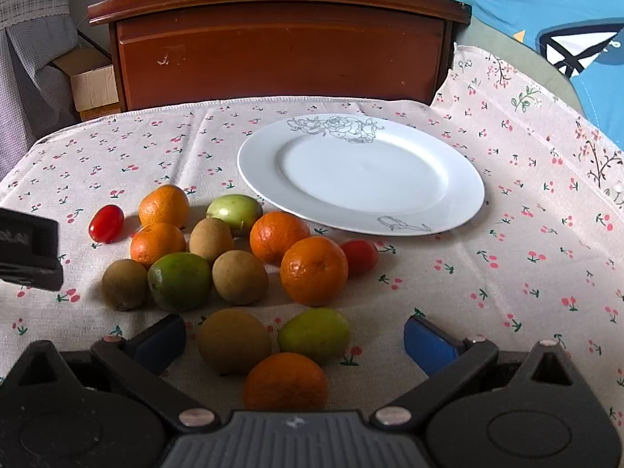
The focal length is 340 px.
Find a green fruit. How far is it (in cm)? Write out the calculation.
Location: (314, 335)
Edges: (285, 323), (349, 345)
Apparent span = √((349 − 285)² + (345 − 323)²) = 68 px
Actual span ≈ 2.8 cm
Depth = focal length × actual span ÷ apparent span = 340 × 2.8 ÷ 68 = 14.0 cm
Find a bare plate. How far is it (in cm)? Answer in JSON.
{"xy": [455, 207], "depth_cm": 22.1}
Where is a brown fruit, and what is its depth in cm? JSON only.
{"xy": [234, 340], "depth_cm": 12.9}
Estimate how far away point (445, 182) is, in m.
0.258
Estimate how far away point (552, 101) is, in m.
0.226
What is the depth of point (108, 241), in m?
0.201
